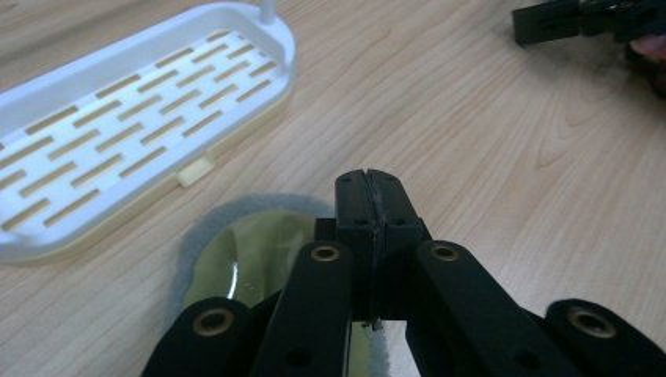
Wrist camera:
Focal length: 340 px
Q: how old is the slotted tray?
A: Can't tell from the photo.
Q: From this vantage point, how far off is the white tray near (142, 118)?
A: 16.1 cm
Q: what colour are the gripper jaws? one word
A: Black
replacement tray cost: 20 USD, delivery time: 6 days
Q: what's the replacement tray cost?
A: The replacement tray costs 20 USD.
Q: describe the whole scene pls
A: A black gripper with its jaws closed is over a light wood-grain surface. Beneath it is a shiny greenish item with a grey fuzzy-looking border, and to the left is a white slotted tray with a cream base. Another black device is partly visible at the top right.
